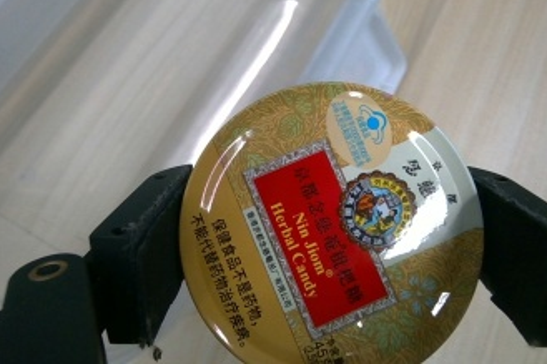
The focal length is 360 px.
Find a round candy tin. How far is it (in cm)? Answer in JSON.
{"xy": [333, 233], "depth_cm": 7.8}
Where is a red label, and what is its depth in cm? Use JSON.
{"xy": [333, 266], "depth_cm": 7.7}
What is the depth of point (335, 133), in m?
0.080
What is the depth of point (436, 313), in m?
0.077
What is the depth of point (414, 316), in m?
0.077
